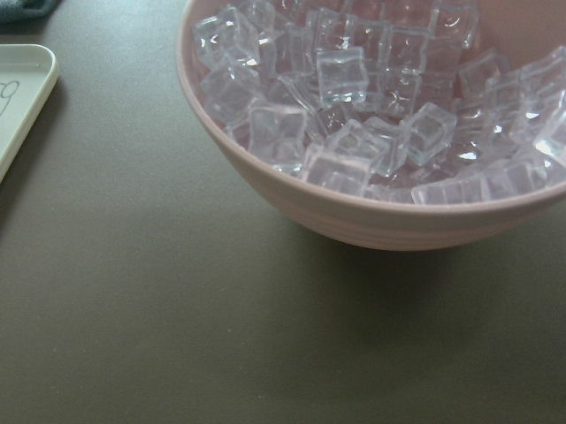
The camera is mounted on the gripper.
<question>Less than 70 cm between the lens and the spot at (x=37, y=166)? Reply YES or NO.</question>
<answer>YES</answer>
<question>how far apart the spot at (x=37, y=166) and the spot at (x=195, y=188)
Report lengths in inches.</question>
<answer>My estimate is 4 in.</answer>
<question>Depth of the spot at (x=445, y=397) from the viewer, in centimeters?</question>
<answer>Its depth is about 19 cm.</answer>
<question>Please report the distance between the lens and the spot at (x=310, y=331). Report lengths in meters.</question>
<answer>Somewhere near 0.21 m.</answer>
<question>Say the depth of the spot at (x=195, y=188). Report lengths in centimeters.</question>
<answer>Roughly 26 cm from the viewpoint.</answer>
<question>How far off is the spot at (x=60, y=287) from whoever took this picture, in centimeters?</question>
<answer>Its depth is about 23 cm.</answer>
